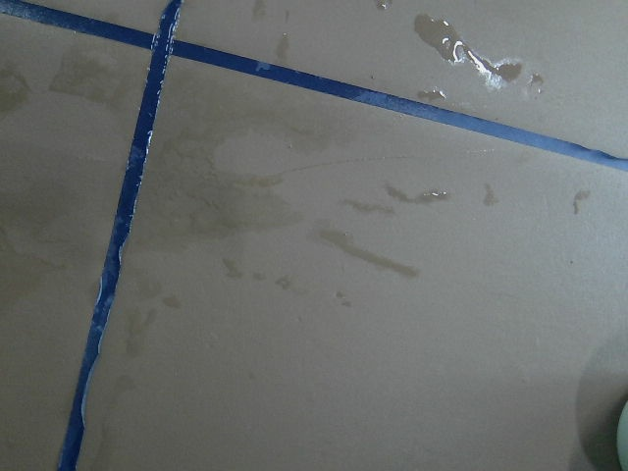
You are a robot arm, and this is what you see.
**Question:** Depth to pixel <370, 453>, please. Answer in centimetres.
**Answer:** I'd estimate 29.6 centimetres.

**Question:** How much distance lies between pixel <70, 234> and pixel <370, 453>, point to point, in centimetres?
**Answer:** They're about 23.2 centimetres apart.

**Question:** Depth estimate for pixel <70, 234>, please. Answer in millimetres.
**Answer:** I'd estimate 271 millimetres.

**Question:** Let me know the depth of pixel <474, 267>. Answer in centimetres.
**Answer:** It's roughly 31.5 centimetres from the lens.

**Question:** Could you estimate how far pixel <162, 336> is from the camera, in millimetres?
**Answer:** Around 277 millimetres.

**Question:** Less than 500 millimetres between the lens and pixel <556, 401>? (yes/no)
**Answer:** Yes

